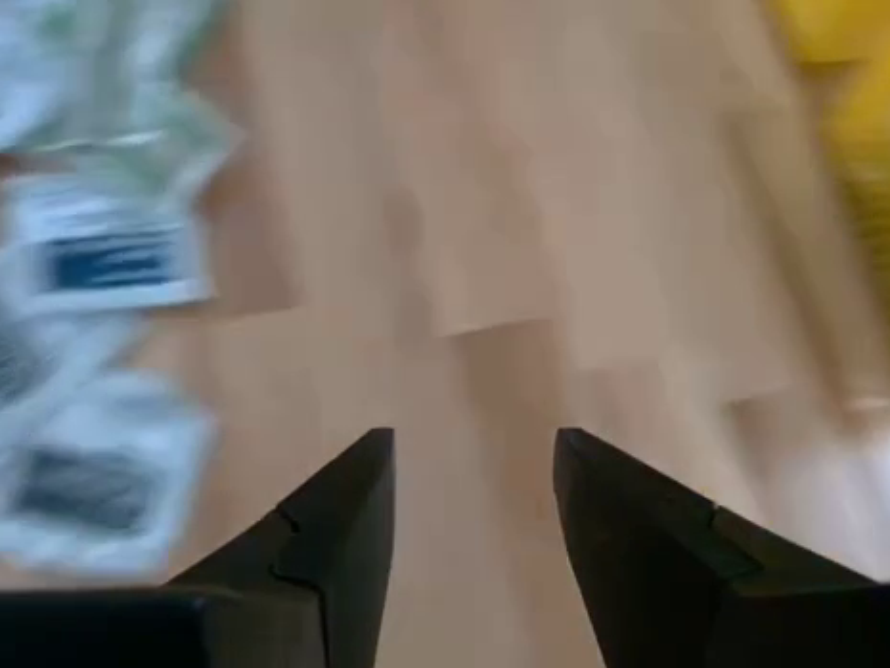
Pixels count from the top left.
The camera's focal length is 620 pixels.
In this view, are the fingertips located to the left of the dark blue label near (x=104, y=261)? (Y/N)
N

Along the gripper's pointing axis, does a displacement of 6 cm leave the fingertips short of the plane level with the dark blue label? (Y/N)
Y

